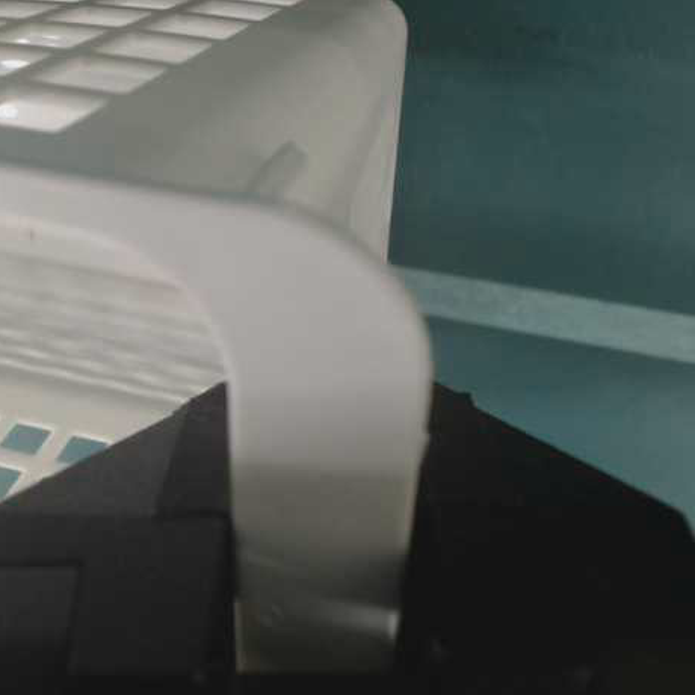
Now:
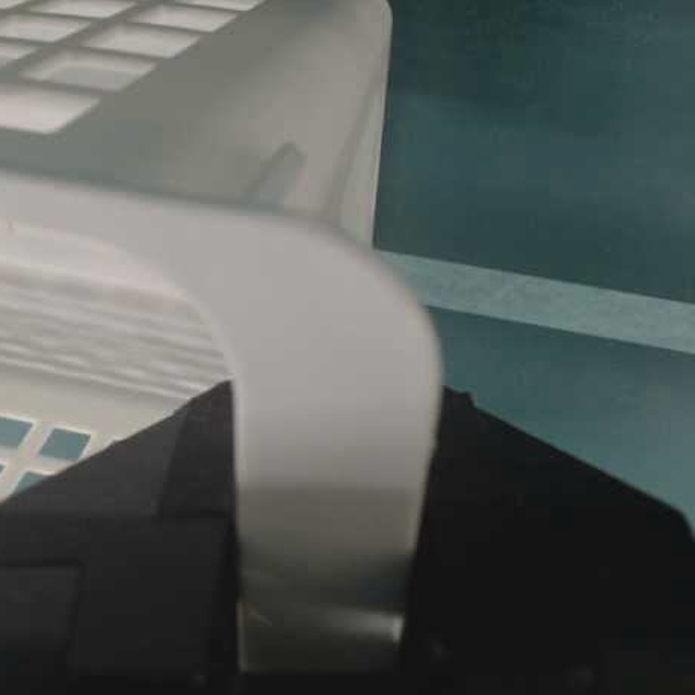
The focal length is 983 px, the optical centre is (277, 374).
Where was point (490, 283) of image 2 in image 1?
[503, 297]
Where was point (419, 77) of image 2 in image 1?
[436, 106]
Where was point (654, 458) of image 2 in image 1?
[661, 462]
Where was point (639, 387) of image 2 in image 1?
[646, 395]
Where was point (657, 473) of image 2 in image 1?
[664, 477]
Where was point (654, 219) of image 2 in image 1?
[658, 238]
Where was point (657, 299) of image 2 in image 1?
[662, 313]
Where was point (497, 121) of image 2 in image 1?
[510, 147]
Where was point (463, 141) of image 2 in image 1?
[477, 165]
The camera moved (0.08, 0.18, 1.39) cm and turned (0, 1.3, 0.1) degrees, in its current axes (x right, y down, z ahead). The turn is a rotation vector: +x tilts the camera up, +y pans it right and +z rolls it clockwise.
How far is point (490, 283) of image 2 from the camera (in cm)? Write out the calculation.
Match in image 1: (503, 297)
Lens distortion: small
With the camera's turn undone = (503, 297) rotated by (0, -1.3, -0.1) degrees = (480, 297)
Disparity in y = 297 - 283 = 14 px
Pixels from centre = 297 - 374 = -77 px
Depth = (focal length · move down - pixels from centre · move ahead) / disparity = (983 · 0.18 - (-77) · 1.39) / 14 = (176.94 - (-107.03)) / 14 = 283.97 / 14 = 20.3 cm
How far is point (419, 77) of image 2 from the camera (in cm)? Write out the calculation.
Match in image 1: (436, 106)
Lens distortion: small
With the camera's turn undone = (436, 106) rotated by (0, -1.3, -0.1) degrees = (413, 107)
Disparity in y = 107 - 77 = 30 px
Pixels from centre = 107 - 374 = -267 px
Depth = (focal length · move down - pixels from centre · move ahead) / disparity = (983 · 0.18 - (-267) · 1.39) / 30 = (176.94 - (-371.13)) / 30 = 548.07 / 30 = 18.3 cm
